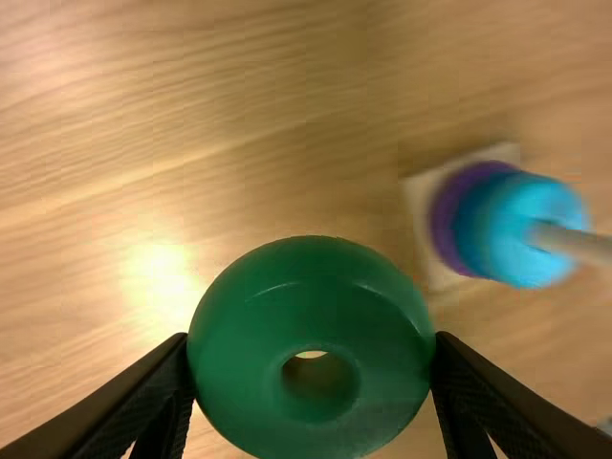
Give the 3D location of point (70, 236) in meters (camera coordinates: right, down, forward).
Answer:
(-0.147, 0.006, 0.228)

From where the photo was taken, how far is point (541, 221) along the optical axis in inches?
7.58

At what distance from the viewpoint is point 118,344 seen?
0.809 ft

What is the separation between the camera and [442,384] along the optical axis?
71 millimetres

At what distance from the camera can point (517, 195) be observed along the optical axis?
19.3cm

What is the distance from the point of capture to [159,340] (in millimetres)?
252

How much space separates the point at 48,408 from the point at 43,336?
5.2cm

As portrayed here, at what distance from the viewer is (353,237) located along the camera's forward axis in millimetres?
264

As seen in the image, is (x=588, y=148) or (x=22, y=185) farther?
(x=588, y=148)

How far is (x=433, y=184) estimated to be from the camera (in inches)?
9.65

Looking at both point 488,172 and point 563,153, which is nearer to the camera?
point 488,172

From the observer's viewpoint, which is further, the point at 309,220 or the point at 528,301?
the point at 528,301

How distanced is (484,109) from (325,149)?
0.119 meters

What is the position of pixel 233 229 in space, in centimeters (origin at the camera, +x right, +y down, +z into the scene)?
(-5.0, 0.2, 24.7)

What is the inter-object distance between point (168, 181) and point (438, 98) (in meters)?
0.188

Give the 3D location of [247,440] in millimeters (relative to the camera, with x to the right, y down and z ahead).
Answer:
(-14, 47, 82)

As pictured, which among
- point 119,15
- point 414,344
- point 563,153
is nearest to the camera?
point 414,344

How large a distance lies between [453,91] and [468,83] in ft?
0.039

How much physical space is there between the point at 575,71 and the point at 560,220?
15.1 cm

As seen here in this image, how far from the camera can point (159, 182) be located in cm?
23.2

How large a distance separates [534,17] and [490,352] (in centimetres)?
25.5

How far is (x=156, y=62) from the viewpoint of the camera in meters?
0.218

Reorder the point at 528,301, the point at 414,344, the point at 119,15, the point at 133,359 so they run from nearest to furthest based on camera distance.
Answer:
the point at 414,344 → the point at 119,15 → the point at 133,359 → the point at 528,301
